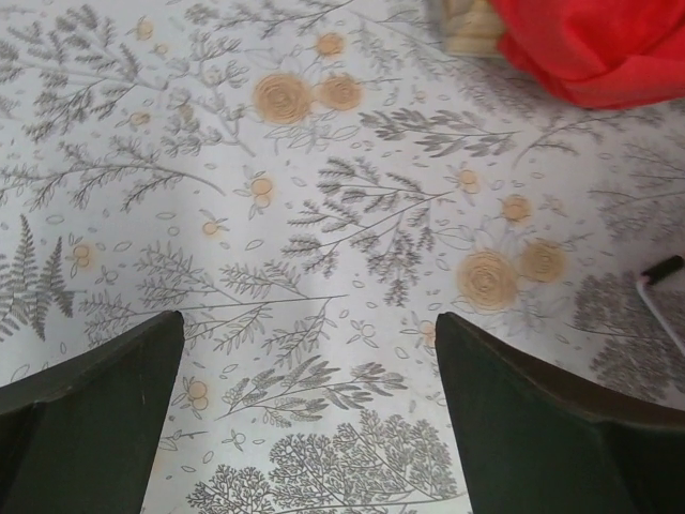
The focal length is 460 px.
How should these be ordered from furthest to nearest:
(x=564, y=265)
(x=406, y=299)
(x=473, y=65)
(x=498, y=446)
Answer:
(x=473, y=65) > (x=564, y=265) > (x=406, y=299) > (x=498, y=446)

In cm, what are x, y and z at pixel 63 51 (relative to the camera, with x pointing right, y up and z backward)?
(-18.7, 13.8, -29.7)

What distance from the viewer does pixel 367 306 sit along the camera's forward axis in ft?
0.933

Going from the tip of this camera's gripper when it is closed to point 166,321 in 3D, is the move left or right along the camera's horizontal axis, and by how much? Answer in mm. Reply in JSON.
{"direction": "left", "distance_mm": 39}

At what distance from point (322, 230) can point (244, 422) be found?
0.124 m

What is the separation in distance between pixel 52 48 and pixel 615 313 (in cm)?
41.1

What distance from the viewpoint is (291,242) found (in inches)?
11.31

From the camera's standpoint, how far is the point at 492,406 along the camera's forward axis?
0.345ft

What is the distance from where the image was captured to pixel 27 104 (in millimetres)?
285

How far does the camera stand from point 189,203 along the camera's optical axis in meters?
0.284

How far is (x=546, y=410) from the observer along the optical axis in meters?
0.081

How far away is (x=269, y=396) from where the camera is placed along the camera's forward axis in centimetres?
26.4

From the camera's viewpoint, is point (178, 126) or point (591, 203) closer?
point (178, 126)

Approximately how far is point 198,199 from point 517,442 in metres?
0.241

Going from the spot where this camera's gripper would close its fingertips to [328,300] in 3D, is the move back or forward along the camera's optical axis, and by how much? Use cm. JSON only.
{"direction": "forward", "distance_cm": 13.3}

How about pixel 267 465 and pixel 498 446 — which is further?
pixel 267 465

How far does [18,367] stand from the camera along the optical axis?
0.813ft

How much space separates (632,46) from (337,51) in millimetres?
184

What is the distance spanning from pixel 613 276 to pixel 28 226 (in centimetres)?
37.4

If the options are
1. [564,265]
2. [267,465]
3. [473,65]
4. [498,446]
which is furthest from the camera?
[473,65]

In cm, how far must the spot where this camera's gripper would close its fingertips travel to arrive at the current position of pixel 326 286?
13.5

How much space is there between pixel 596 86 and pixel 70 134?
32.6 cm

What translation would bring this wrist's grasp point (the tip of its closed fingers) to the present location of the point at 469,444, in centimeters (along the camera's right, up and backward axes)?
(4.4, -2.8, 2.7)

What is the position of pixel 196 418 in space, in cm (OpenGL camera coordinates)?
(-8.3, -9.1, -25.5)

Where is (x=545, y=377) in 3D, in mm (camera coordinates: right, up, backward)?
(41, -24, -94)

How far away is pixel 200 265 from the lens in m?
0.276

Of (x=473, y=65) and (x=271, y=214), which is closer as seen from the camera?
(x=271, y=214)
